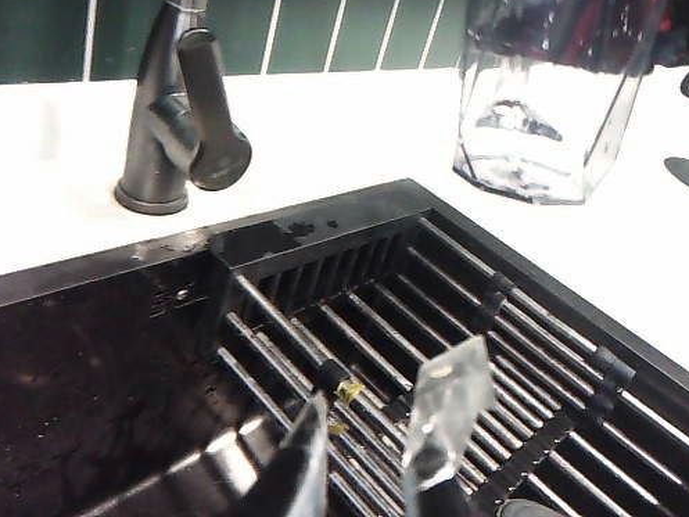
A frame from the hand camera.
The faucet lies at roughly 372 mm from the camera.
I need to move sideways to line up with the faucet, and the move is 136 mm to the left.
